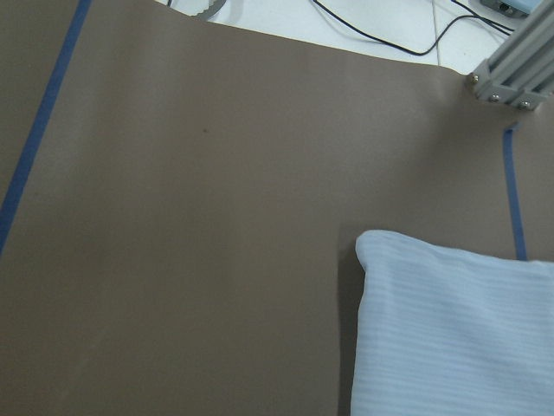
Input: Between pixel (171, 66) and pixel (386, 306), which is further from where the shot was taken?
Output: pixel (171, 66)
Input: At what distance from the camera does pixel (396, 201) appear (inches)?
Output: 13.0 in
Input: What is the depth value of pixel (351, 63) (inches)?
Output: 15.0 in
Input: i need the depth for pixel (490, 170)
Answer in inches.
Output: 14.2 in
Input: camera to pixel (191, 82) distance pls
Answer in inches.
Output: 13.3 in
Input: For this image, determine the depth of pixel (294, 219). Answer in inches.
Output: 12.2 in
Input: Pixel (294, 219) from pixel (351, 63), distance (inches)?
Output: 6.8 in
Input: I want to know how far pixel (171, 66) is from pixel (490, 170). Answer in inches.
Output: 11.6 in
